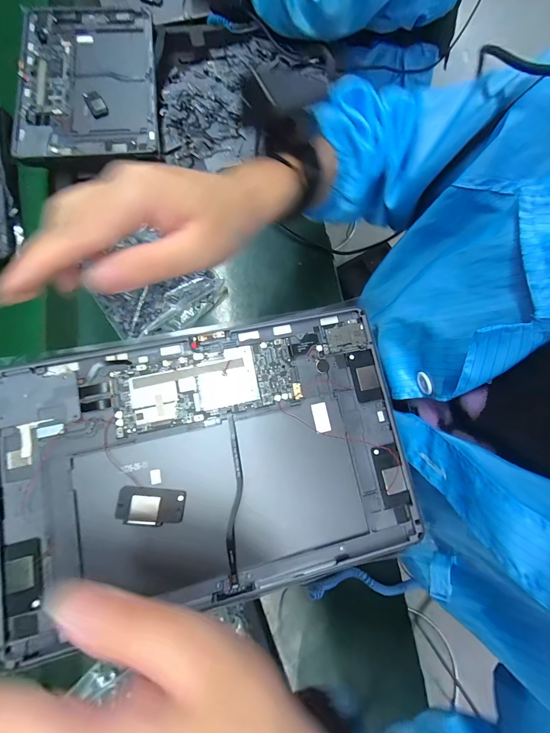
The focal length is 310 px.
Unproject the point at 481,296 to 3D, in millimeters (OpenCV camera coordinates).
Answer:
(143, -49, 203)

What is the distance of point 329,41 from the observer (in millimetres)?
430

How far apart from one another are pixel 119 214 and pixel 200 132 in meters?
0.36

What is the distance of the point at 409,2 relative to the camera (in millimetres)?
535

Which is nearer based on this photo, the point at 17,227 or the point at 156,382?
the point at 156,382

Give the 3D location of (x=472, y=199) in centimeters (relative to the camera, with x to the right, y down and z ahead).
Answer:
(14.8, -12.5, 21.3)

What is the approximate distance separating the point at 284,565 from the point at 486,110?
13.40 inches

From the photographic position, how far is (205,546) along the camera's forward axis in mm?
204

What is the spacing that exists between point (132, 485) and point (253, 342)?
12.0 cm

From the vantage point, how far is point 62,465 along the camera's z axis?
7.95 inches

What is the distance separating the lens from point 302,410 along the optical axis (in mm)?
219

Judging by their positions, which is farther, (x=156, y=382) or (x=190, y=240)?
(x=156, y=382)

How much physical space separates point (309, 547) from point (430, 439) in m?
0.12

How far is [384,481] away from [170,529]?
142mm

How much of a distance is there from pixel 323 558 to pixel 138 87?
56.5 cm

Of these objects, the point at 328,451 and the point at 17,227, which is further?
the point at 17,227

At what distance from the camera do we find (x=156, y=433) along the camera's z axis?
208 mm

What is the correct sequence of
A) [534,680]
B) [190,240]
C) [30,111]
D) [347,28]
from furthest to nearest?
1. [347,28]
2. [30,111]
3. [534,680]
4. [190,240]

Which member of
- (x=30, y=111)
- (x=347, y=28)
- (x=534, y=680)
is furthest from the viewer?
(x=347, y=28)

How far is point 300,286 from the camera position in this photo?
1.444ft

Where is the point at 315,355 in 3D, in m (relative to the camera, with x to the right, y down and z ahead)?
(0.030, -0.009, 0.223)

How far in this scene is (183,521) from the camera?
0.20 m

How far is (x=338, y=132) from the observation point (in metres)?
0.23
